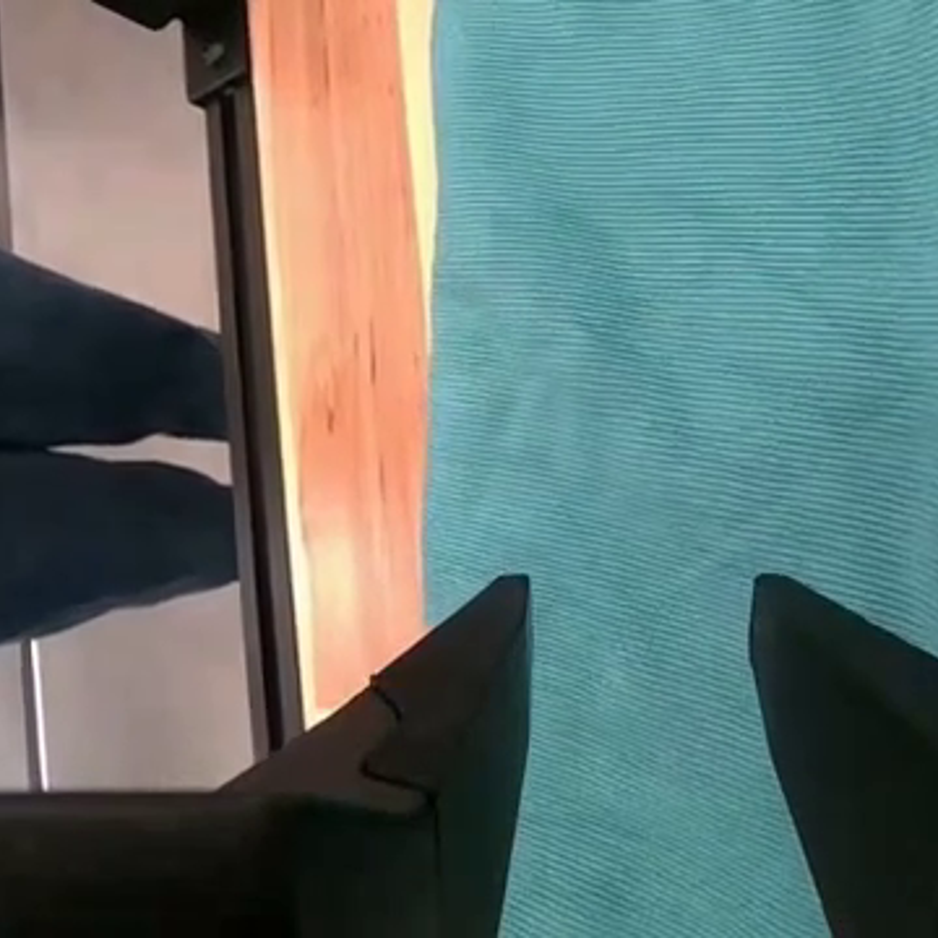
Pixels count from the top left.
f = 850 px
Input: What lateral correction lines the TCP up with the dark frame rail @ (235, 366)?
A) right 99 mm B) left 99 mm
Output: B
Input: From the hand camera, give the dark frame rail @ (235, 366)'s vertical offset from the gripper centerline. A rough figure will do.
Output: Up 2 mm
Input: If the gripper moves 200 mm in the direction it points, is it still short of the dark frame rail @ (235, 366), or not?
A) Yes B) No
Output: B
